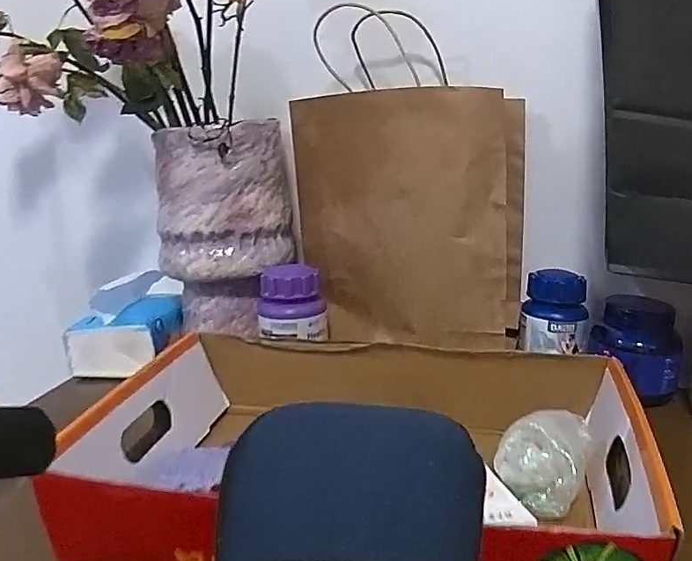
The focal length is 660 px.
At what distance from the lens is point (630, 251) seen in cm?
47.0

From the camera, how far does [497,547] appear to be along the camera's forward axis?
0.256 metres

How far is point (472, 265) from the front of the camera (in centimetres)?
56.0

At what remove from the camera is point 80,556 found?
32.0 centimetres

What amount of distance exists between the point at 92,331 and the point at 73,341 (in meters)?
0.026

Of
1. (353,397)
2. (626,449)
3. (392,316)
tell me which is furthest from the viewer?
(392,316)

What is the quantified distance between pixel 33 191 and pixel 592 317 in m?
0.711

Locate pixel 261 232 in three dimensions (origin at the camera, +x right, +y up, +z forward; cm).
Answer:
(-7.7, 4.6, 60.6)

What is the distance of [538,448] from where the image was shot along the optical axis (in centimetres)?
36.4

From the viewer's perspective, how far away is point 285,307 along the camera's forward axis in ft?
1.899

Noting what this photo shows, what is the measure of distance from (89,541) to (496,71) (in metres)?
0.519

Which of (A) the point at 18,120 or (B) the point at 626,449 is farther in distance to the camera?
(A) the point at 18,120

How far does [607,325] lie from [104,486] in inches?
17.31

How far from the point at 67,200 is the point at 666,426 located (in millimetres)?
739

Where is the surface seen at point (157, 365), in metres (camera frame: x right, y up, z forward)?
(-0.135, -0.057, 0.453)

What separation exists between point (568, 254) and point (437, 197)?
0.147 m

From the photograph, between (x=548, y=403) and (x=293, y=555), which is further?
(x=548, y=403)

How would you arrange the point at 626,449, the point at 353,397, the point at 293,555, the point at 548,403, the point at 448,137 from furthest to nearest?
the point at 448,137 → the point at 353,397 → the point at 548,403 → the point at 626,449 → the point at 293,555

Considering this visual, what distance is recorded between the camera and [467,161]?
549mm

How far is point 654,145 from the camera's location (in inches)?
17.81

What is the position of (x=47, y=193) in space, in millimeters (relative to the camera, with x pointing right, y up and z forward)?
(-393, 134, 812)

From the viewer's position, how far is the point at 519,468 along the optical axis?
1.180ft

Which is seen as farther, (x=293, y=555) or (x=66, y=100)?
(x=66, y=100)
